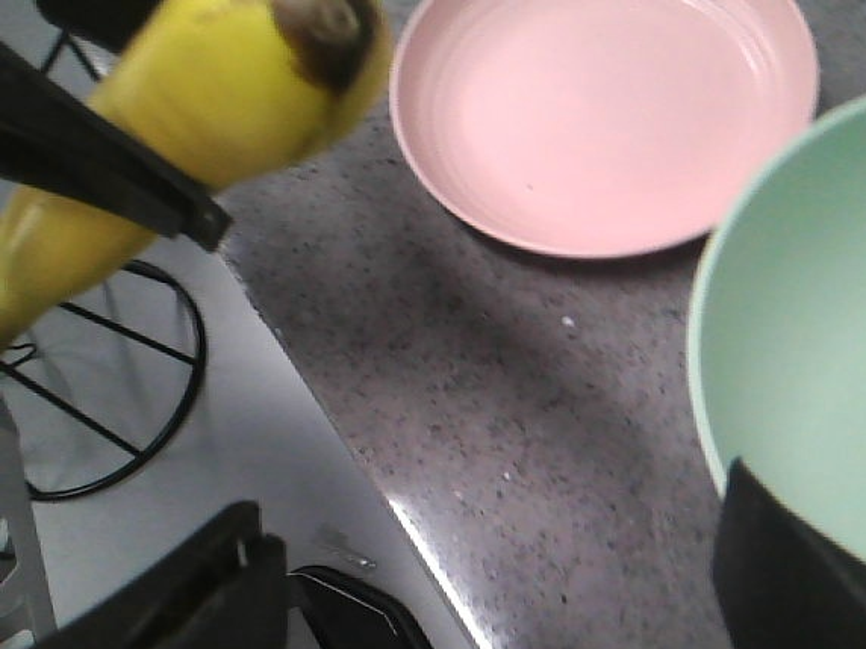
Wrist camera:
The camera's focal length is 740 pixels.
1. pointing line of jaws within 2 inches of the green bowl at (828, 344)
no
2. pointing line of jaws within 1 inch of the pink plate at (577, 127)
no
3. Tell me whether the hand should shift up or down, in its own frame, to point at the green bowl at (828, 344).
down
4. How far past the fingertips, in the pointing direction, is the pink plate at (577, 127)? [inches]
11.2
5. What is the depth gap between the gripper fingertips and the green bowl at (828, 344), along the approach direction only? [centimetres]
16.6
